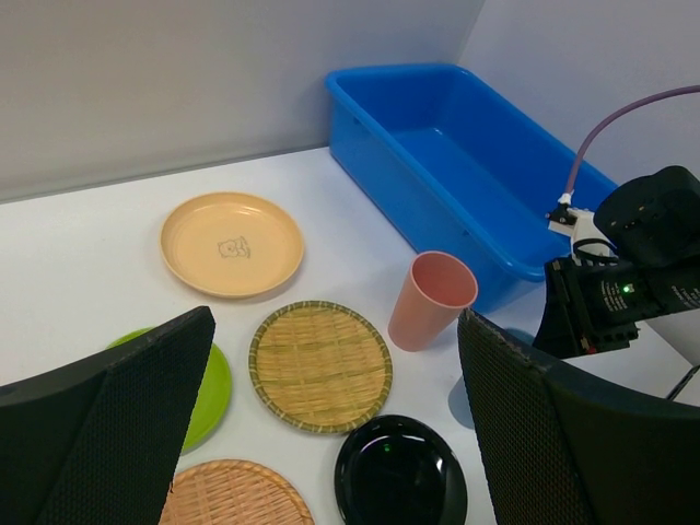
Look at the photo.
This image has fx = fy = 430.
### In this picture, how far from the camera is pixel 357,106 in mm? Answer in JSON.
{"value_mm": 699}

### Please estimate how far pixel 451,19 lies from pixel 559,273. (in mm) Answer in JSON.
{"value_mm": 640}

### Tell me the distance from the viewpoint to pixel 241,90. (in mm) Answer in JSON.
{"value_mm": 691}

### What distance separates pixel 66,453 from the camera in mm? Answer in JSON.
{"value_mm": 73}

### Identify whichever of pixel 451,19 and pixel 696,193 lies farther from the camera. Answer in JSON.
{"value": "pixel 451,19"}

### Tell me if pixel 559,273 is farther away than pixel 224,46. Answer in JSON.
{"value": false}

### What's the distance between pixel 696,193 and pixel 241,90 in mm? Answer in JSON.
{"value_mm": 619}

